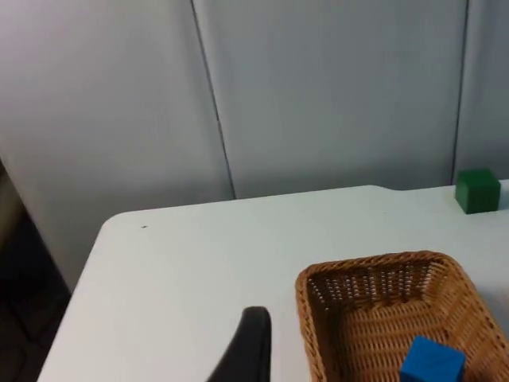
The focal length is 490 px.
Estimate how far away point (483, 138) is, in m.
0.867
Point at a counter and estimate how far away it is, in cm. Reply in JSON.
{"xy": [199, 263], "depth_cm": 76.7}
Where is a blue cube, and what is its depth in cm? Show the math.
Position in the image: (432, 362)
Edge pixels: (405, 358), (465, 358)
Size in pixels = 465 - 405 = 60 px
True size: about 5.7 cm
Depth = focal length * true size / size in pixels = 490 * 5.7 / 60 = 46.5 cm
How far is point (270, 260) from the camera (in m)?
0.748
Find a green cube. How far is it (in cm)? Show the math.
Position in the image: (479, 192)
Edge pixels: (476, 168), (479, 213)
Size in pixels = sqrt((479 - 476)^2 + (213 - 168)^2) = 45 px
True size: about 7.1 cm
Depth = focal length * true size / size in pixels = 490 * 7.1 / 45 = 77.3 cm
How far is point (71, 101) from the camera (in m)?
0.862
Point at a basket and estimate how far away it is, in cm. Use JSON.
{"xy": [382, 317], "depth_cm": 61.0}
